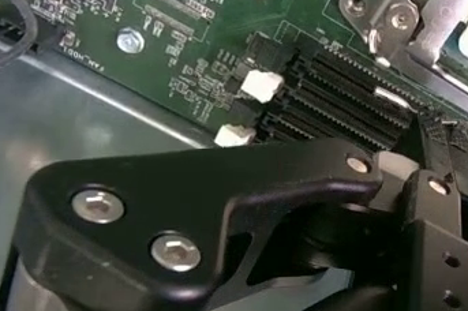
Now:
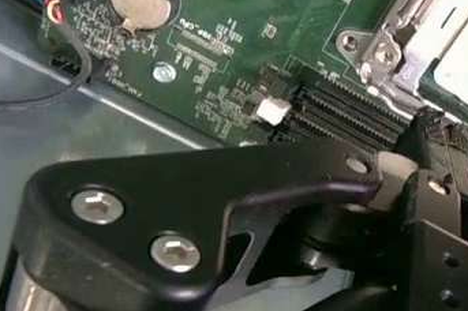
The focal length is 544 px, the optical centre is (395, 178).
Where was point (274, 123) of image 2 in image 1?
[263, 101]
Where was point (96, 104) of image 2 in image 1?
[48, 79]
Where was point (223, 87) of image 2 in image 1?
[201, 60]
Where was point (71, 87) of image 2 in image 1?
[11, 55]
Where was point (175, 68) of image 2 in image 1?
[143, 36]
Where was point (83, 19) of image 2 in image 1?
out of view
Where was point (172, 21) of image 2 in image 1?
out of view
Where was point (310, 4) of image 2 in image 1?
out of view
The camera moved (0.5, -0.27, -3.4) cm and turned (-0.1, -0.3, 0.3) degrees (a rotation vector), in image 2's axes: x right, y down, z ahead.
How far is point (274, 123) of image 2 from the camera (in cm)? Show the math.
In image 1: (263, 101)
Lens distortion: small
Corrected for the turn = (263, 101) rotated by (0.1, 0.3, -0.3) degrees = (266, 101)
Parallax in y = 101 − 123 = -22 px
Pixels from centre = 101 − 178 = -77 px
Depth = (focal length × move down − pixels from centre × move ahead) ÷ parallax = (544 × (-0.27) − (-77) × (-3.4)) ÷ (-22) = (-146.88 − 261.8) ÷ (-22) = -408.68 ÷ (-22) = 18.6 cm
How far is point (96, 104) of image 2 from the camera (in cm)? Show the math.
In image 1: (48, 79)
Lens distortion: too large to triangulate
Depth by eye ≈ 19.3 cm
